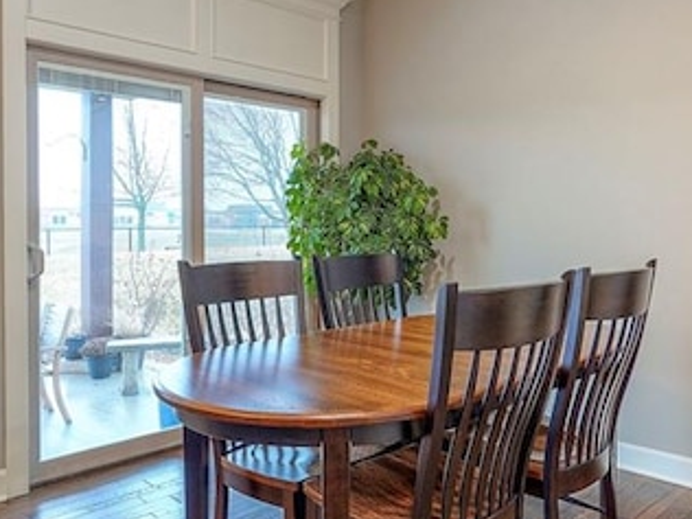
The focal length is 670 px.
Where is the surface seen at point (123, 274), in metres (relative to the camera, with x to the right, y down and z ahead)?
(-1.09, 0.07, 3.33)

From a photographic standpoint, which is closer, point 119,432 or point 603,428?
point 603,428

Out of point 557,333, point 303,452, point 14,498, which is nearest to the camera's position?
point 557,333

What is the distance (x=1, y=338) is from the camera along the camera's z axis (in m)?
2.89

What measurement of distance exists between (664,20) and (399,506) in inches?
95.7

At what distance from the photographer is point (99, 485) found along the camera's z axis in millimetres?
3034

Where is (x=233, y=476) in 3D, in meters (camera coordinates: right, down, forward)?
(-0.32, 0.62, 1.93)

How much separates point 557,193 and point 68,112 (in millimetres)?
2358

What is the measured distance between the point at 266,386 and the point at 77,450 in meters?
1.90

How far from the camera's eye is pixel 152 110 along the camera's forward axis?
134 inches

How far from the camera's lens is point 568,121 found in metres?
3.23

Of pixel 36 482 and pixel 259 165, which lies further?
pixel 259 165

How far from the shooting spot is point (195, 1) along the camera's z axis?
3437 mm

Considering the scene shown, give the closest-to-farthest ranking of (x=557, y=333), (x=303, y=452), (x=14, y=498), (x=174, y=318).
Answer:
(x=557, y=333) → (x=303, y=452) → (x=14, y=498) → (x=174, y=318)

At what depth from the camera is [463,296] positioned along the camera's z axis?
1383mm

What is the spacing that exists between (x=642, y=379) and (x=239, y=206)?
2283 mm

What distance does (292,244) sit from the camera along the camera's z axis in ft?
12.6

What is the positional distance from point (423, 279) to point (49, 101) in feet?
7.07

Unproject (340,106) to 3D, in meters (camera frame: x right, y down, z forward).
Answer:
(-0.03, -0.96, 4.15)

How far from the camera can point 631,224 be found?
119 inches

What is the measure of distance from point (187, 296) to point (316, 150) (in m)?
1.98

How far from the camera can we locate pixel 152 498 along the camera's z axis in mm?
2880

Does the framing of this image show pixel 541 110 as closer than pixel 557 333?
No
